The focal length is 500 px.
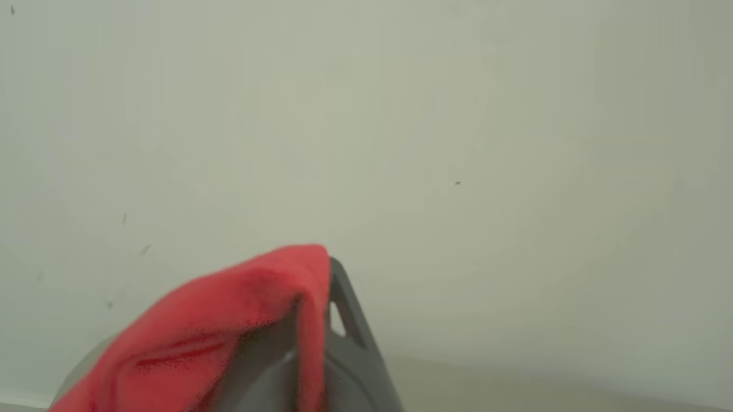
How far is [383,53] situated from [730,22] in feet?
1.389

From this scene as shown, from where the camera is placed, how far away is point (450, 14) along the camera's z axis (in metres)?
0.590

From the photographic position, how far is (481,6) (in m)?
0.593

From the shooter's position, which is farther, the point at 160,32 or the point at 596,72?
the point at 596,72

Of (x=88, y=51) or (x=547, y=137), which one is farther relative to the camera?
(x=547, y=137)

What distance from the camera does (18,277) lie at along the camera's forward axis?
0.590 metres

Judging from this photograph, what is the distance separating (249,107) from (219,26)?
91 millimetres

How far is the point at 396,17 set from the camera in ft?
1.910

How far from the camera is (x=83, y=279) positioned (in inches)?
23.93

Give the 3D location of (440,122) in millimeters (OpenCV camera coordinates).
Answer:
(91, -101, 632)

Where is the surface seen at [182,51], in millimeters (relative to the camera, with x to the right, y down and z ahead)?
(-203, -171, 554)

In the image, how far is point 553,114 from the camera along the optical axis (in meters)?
0.651

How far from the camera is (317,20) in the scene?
1.869ft

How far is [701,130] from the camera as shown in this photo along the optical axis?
69.0 cm

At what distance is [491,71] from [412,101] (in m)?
0.100

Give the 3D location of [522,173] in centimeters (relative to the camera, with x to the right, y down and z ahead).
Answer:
(20.3, -4.0, 67.2)

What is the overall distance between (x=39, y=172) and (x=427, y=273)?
1.674ft

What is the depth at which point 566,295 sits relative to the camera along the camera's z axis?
748 mm

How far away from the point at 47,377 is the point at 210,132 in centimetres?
42.1

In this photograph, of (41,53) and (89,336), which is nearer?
(41,53)

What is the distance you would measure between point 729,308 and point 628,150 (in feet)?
1.203
